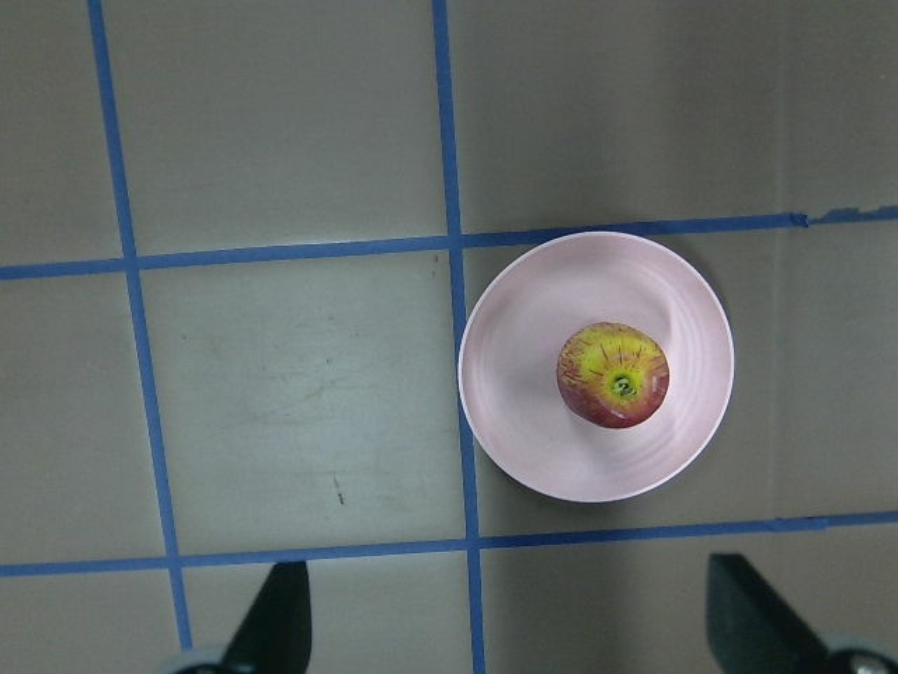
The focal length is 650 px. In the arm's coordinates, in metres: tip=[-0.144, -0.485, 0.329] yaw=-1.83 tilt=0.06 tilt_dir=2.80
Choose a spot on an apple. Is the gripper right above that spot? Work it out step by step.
Apple: pixel (612, 372)
Spot straight below the gripper: (472, 347)
Offset right in the picture ~ 0.090 m
Offset up in the picture ~ -0.009 m
Picture right, in the arm's axes = (cos(yaw), sin(yaw)) = (cos(-1.83), sin(-1.83)) = (-0.256, -0.967)
Picture up, in the arm's axes = (-sin(yaw), cos(yaw)) = (0.967, -0.256)
Move = offset right * picture right + offset up * picture up = 0.090 * (-0.256, -0.967) + (-0.009) * (0.967, -0.256) = (-0.032, -0.085) m
Goal = tip + move = (-0.144, -0.485) + (-0.032, -0.085) = (-0.176, -0.570) m
Length of the move = sqrt((-0.032)**2 + (-0.085)**2) = 0.091 m
Lined up (within 0.02 m)? 0.091 >= 0.02, so no
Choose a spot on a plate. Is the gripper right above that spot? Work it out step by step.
Plate: pixel (575, 281)
Spot straight below the gripper: (472, 347)
Offset right in the picture ~ 0.077 m
Offset up in the picture ~ 0.045 m
Picture right, in the arm's axes = (cos(yaw), sin(yaw)) = (cos(-1.83), sin(-1.83)) = (-0.256, -0.967)
Picture up, in the arm's axes = (-sin(yaw), cos(yaw)) = (0.967, -0.256)
Move = offset right * picture right + offset up * picture up = 0.077 * (-0.256, -0.967) + 0.045 * (0.967, -0.256) = (0.024, -0.086) m
Goal = tip + move = (-0.144, -0.485) + (0.024, -0.086) = (-0.120, -0.571) m
Length of the move = sqrt(0.024**2 + (-0.086)**2) = 0.089 m
Lined up (within 0.02 m)? 0.089 >= 0.02, so no
